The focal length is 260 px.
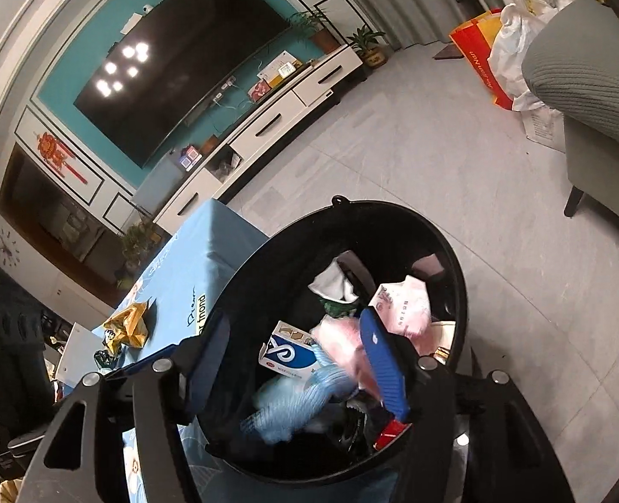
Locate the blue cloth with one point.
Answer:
[297,400]

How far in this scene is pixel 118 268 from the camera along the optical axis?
3242 mm

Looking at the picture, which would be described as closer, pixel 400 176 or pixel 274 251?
pixel 274 251

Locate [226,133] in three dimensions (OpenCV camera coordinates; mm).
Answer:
(-610, -881, 1764)

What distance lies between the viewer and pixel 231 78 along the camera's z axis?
1754mm

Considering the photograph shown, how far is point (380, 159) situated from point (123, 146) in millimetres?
2073

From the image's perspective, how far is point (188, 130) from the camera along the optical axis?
188.9 centimetres

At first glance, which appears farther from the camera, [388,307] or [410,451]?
[388,307]

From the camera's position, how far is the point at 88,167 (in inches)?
67.57

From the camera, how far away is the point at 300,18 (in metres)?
1.594

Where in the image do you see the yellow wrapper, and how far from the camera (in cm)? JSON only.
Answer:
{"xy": [127, 325], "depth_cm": 34.9}

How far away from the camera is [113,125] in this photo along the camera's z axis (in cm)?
159.4

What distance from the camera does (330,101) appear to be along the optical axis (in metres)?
1.887

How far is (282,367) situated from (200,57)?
7.433 feet

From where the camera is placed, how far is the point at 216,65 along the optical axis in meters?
1.634

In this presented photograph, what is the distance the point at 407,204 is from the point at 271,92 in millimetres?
1580

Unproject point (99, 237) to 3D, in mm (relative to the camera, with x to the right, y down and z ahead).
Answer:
(-3195, -203, 3105)

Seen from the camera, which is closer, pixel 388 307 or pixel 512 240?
pixel 388 307

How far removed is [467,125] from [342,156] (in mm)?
644
